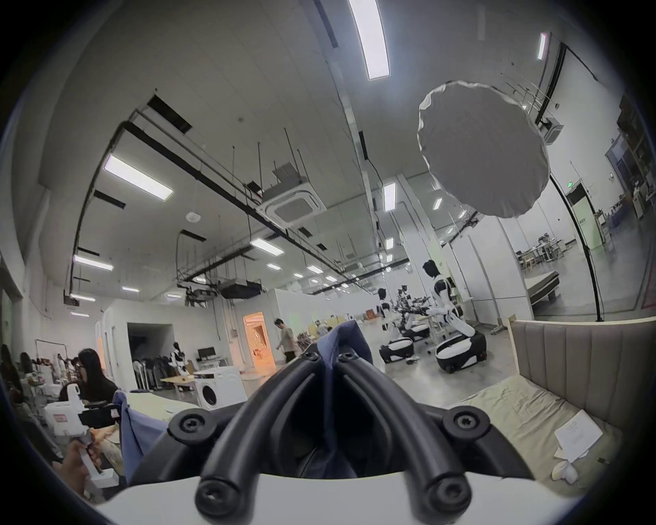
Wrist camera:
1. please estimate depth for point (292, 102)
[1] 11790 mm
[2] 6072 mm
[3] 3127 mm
[3] 3127 mm
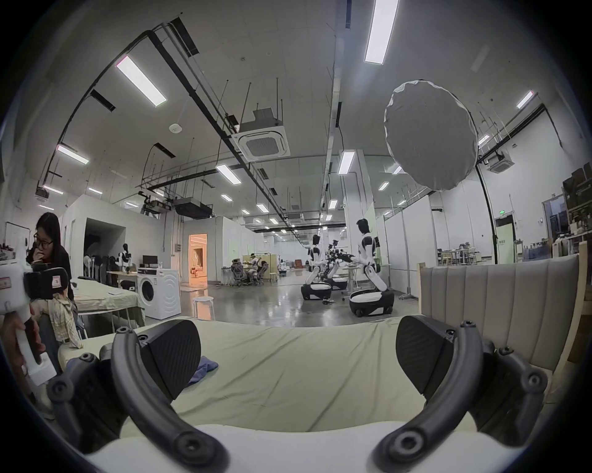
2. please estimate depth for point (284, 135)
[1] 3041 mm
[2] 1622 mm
[1] 3041 mm
